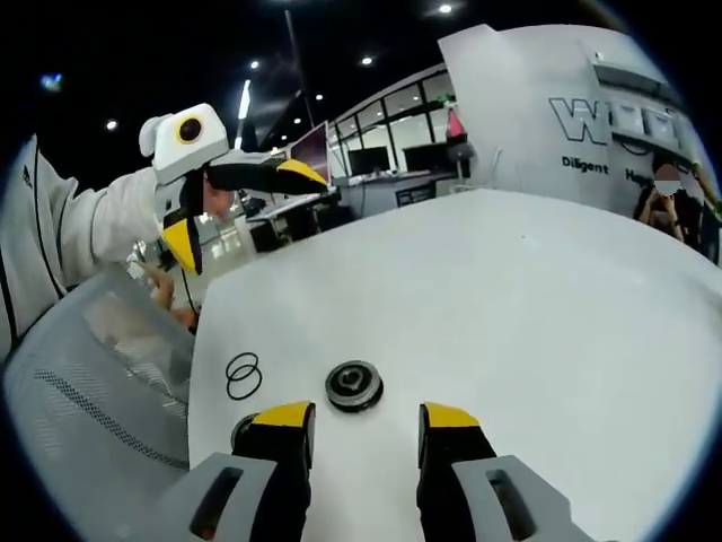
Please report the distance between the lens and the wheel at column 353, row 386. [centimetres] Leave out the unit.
16.0
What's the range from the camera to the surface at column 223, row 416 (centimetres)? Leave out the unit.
16.8
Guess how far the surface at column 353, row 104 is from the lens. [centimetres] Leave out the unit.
352.2
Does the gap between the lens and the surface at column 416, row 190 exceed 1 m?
yes
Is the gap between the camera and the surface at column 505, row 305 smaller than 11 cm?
no
